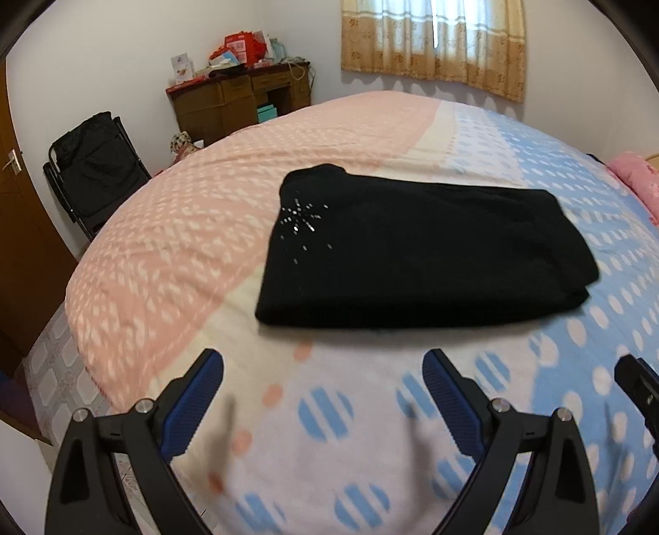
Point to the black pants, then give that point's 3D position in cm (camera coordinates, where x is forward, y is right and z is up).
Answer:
[422,250], at (15.6, 5.8, 1.1)

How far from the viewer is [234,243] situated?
0.204 meters

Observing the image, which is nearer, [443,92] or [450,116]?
[450,116]

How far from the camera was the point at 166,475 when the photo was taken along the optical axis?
0.036 metres

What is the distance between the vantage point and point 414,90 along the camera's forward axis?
1697 millimetres

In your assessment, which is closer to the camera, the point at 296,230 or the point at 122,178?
the point at 296,230

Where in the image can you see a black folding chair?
(96, 169)

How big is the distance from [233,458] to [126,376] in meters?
0.094

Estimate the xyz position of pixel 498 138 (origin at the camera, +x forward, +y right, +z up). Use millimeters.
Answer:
(537, 467, 362)

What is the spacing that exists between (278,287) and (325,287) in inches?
1.06

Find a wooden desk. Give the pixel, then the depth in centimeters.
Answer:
[240, 98], 138.9 centimeters

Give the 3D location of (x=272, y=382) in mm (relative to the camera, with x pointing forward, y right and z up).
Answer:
(124, -30, -61)

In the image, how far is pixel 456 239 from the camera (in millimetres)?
166

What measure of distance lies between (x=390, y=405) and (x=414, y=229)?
11.3 centimetres

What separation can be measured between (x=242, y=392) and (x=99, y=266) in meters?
0.230

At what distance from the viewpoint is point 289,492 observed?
0.280 feet

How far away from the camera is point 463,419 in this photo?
67 millimetres

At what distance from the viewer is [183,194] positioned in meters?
0.282

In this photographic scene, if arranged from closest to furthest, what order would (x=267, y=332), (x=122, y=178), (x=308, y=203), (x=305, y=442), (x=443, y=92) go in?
(x=305, y=442) → (x=267, y=332) → (x=308, y=203) → (x=122, y=178) → (x=443, y=92)

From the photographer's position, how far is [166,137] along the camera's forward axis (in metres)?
1.472

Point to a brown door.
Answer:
(12, 203)
